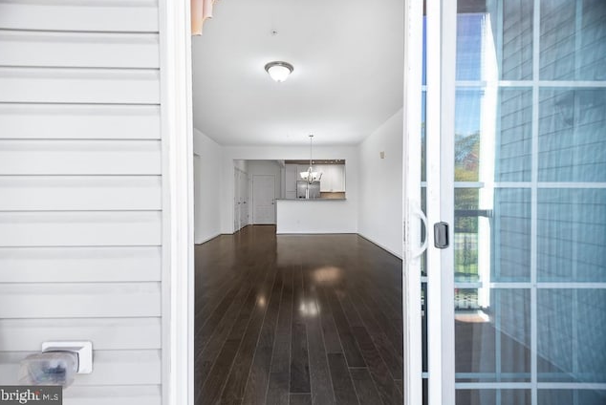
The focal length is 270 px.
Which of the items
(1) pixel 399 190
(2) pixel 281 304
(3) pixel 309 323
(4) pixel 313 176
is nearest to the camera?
(3) pixel 309 323

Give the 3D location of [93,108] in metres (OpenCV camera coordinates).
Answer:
(-0.75, -0.34, 0.97)

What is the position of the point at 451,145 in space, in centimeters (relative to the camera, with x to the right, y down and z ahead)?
(53, -20, 97)

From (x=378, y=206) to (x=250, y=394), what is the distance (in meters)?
4.94

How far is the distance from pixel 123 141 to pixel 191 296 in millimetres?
628

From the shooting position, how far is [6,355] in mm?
960

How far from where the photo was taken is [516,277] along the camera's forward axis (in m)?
0.98

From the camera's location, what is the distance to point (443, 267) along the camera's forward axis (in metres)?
0.98

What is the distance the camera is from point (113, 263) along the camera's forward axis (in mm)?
984

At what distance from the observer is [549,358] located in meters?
0.97

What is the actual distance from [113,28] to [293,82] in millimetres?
2834

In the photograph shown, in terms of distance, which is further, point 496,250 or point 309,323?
point 309,323

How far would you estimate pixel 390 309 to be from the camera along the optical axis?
258 cm

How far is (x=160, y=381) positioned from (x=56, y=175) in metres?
0.84

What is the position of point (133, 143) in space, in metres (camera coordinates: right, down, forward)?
(-0.62, -0.21, 0.98)

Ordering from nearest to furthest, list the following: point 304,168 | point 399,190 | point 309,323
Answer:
point 309,323, point 399,190, point 304,168

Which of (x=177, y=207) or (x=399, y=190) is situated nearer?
(x=177, y=207)

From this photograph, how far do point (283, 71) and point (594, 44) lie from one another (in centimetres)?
259

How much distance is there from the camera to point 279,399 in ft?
4.72

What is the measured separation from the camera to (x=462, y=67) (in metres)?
0.97

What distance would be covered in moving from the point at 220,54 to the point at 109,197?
2.45 m

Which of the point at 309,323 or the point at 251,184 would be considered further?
the point at 251,184

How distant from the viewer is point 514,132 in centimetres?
98
